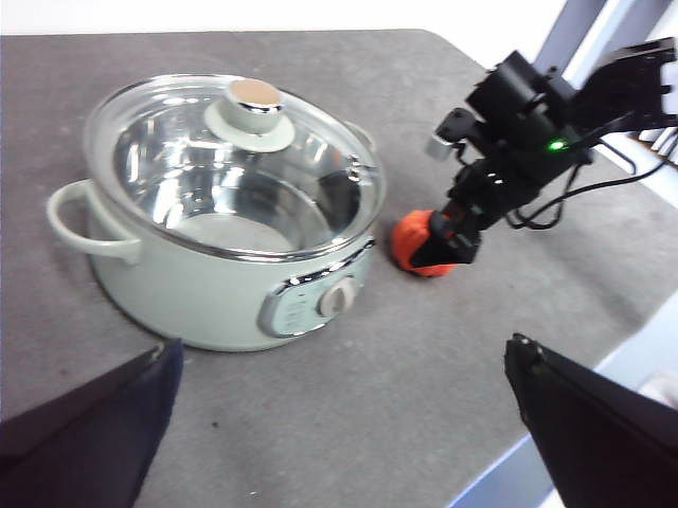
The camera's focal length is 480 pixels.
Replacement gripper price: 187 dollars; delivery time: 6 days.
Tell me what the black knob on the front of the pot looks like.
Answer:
The knob is whitish, not black.
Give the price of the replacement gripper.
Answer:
The replacement gripper costs 187 dollars.
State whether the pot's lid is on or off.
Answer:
The lid is on.
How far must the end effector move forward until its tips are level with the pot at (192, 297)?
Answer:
21.2 cm
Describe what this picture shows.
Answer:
A pale green electric pot with a glass lid sits on a grey surface while a black robot gripper touches a small orange object beside it, with two dark gripper fingers at the lower edges.
